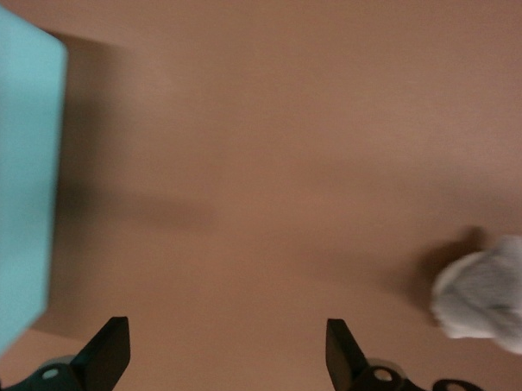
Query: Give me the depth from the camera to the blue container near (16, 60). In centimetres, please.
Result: 25.2
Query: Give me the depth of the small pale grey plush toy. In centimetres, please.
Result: 31.4
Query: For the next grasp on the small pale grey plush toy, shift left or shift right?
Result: right
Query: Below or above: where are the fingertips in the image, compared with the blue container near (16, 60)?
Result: below
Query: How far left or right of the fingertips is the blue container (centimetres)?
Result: left by 16.6
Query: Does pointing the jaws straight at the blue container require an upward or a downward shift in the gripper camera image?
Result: up
